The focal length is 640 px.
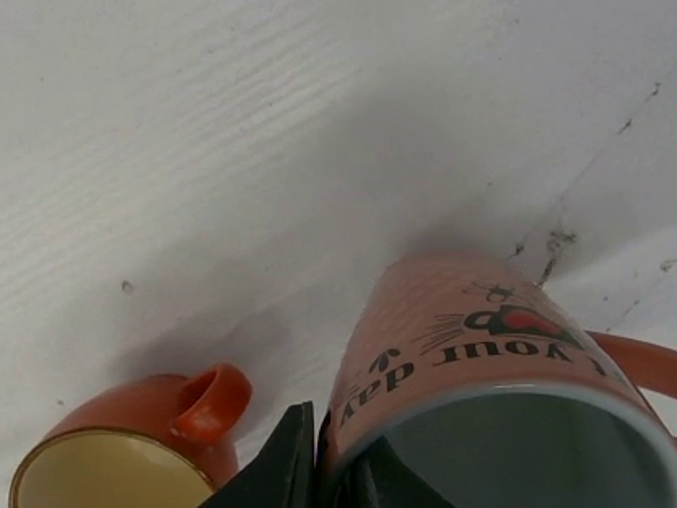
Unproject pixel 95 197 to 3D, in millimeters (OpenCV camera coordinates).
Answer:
(-77, -17, 205)

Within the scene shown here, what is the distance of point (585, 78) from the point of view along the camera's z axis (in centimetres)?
18.9

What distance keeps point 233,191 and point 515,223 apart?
88mm

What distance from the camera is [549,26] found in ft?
0.61

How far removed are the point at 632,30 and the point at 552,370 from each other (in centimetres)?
12.2

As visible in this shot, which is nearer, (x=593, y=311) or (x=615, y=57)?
(x=615, y=57)

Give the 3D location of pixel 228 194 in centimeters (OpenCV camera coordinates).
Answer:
(-3.4, -1.8, 20.3)

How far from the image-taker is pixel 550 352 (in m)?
0.11

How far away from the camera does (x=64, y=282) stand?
21.4cm

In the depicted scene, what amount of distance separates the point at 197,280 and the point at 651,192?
0.15 m

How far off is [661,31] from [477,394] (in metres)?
0.14

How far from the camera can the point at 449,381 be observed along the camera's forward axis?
0.346ft

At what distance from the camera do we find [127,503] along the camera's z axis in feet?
0.58

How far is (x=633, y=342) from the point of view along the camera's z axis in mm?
168

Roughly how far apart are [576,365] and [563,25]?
11.3 cm

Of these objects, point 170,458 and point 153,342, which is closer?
point 170,458

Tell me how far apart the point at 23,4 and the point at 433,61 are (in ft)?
0.39

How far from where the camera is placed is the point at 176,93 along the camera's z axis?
19.4 centimetres

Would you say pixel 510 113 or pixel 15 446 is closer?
pixel 510 113

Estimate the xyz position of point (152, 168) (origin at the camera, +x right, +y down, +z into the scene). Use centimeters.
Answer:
(-5.8, -2.6, 20.1)

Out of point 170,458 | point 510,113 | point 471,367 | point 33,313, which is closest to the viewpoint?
point 471,367

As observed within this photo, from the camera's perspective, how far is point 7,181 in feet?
0.67

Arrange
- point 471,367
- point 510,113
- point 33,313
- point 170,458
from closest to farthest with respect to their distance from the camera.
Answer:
point 471,367, point 170,458, point 510,113, point 33,313
